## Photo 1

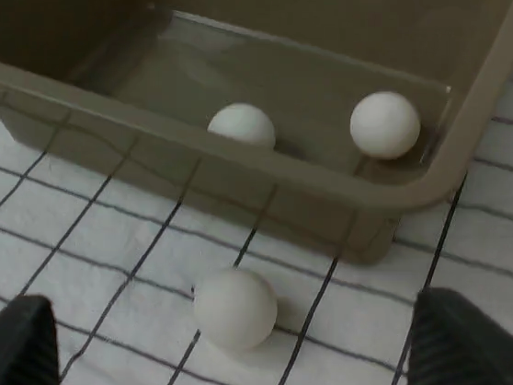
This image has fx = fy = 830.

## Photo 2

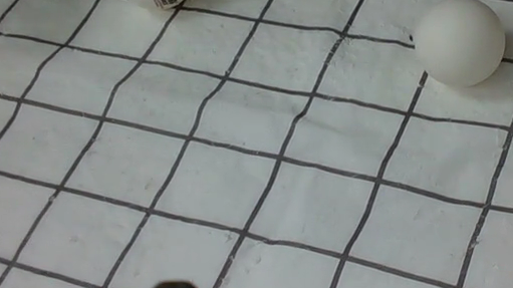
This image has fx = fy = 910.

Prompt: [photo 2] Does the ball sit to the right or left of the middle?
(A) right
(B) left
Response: A

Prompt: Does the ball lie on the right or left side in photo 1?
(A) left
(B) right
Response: B

